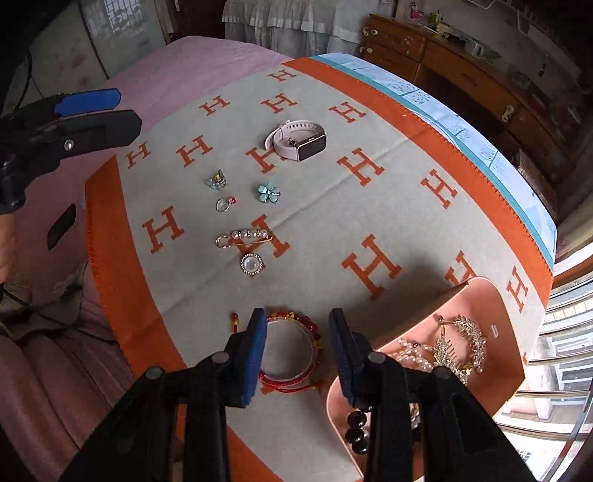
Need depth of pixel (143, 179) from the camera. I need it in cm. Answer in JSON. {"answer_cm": 24.6}
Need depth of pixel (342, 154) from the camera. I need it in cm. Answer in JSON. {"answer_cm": 25.0}
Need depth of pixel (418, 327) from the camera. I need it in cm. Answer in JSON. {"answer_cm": 17.6}
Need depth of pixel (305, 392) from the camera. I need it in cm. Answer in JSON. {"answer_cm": 16.2}
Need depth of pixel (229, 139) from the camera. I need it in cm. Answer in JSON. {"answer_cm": 26.3}
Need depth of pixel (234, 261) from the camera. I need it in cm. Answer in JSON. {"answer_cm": 20.3}
